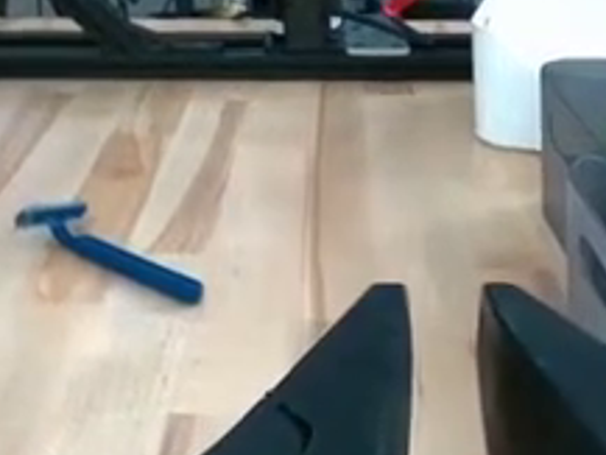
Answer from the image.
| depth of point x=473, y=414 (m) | 0.361 |
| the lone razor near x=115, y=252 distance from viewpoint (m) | 0.468 |
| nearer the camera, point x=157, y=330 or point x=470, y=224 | point x=157, y=330 |
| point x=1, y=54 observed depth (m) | 0.737 |
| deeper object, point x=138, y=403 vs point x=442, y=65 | point x=442, y=65 |
